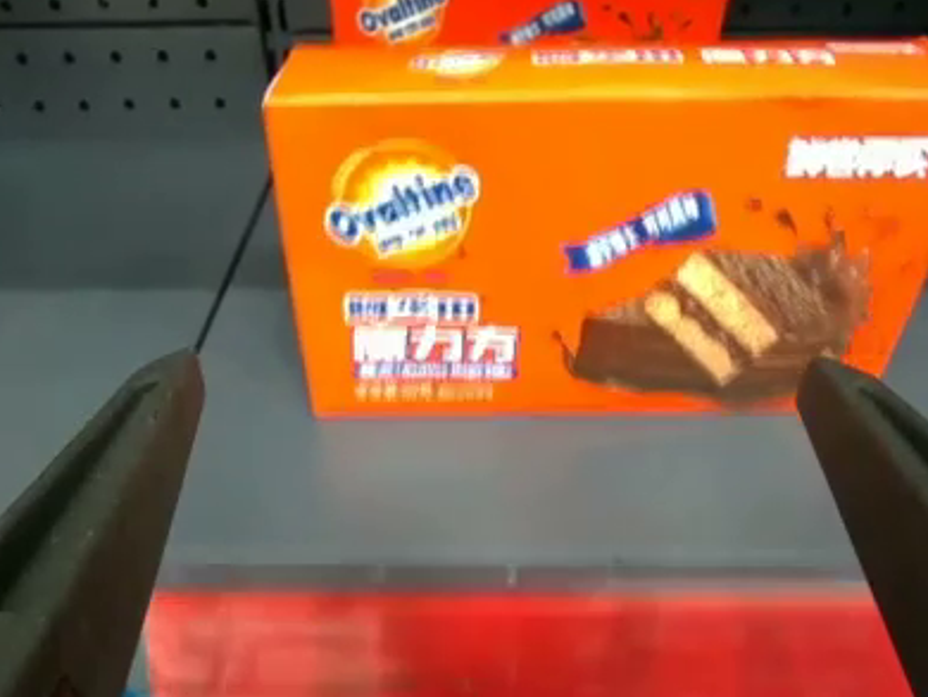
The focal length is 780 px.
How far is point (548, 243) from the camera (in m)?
0.22
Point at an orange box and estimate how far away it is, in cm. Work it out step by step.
Position in the image: (600, 227)
Edges: (633, 49), (638, 410)
Size in pixels = sqrt((638 - 633)**2 + (410 - 49)**2) = 361 px
True size ~ 10.9 cm
Depth = focal length * true size / size in pixels = 780 * 10.9 / 361 = 23.6 cm
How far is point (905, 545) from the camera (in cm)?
9.5
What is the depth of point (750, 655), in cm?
21.0
